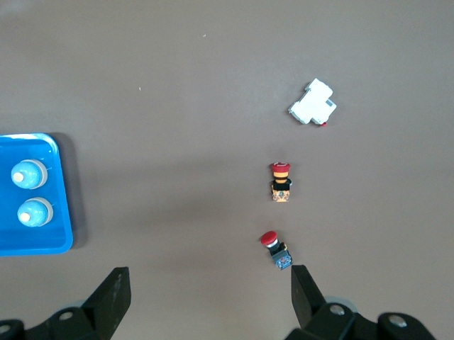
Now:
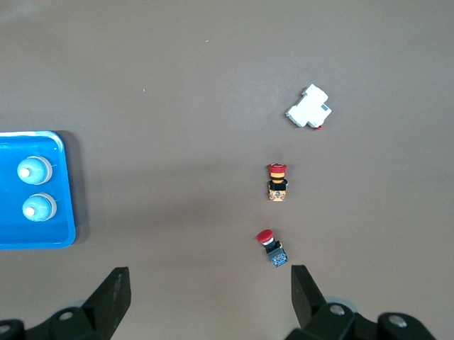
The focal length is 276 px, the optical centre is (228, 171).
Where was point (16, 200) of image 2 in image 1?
[11, 206]
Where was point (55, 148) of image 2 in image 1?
[50, 151]
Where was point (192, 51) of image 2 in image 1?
[189, 46]
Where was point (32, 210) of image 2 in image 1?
[28, 216]
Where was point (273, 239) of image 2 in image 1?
[277, 241]
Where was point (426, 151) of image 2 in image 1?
[436, 146]
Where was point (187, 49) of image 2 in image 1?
[184, 45]
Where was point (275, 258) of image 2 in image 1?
[280, 261]
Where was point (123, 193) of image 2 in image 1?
[121, 195]
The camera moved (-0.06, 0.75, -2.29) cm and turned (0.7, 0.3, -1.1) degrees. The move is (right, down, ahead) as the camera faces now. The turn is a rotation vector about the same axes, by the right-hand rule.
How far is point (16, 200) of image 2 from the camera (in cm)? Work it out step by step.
In image 1: (11, 206)
Lens distortion: small
With the camera's turn undone = (11, 206) rotated by (-0.7, -0.3, 1.1) degrees = (8, 205)
Parallax in x = 8 − 16 = -8 px, too small to triangulate
Depth by eye ≈ 62.9 cm
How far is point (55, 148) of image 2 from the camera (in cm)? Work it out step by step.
In image 1: (50, 151)
Lens distortion: small
With the camera's turn undone = (50, 151) rotated by (-0.7, -0.3, 1.1) degrees = (48, 151)
Parallax in x = 48 − 55 = -7 px, too small to triangulate
Depth by eye ≈ 60.6 cm
